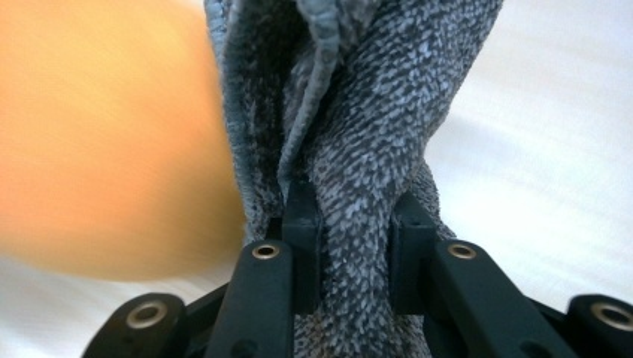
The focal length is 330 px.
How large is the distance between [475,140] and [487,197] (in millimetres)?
41

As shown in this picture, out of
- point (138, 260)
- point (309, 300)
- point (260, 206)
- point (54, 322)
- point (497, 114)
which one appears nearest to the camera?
point (309, 300)

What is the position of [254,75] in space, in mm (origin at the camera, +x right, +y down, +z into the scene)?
(-15, -25, 80)

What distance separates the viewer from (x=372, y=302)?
7.2 cm

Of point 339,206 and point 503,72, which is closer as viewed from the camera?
point 339,206

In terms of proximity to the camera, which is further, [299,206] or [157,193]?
[157,193]

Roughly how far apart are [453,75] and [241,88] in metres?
0.050

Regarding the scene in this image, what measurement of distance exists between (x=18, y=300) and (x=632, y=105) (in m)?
0.391

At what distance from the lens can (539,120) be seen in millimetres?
216

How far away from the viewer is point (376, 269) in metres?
0.073

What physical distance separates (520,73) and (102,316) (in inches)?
12.09

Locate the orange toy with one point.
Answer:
[96, 134]

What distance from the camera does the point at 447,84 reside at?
73 millimetres

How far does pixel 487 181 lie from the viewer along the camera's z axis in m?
0.195

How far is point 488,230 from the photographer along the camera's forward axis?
18.0cm

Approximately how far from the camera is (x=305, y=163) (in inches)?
3.43

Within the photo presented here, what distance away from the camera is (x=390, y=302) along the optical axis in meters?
0.076

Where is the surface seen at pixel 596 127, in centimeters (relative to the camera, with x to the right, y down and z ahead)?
(18.5, -3.4, 21.2)
